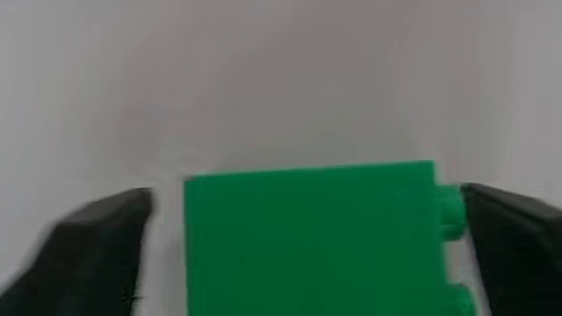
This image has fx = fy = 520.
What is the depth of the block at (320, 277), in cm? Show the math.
True span ≈ 3.9 cm
Edge pixels: (187, 286), (445, 269)
Span in pixels = sqrt((445 - 187)^2 + (286 - 269)^2) = 259 px
Depth = focal length * true span / span in pixels = 520 * 3.9 / 259 = 7.8 cm
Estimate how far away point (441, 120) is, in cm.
10.4
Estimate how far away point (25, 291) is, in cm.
6.6
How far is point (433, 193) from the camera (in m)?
0.080
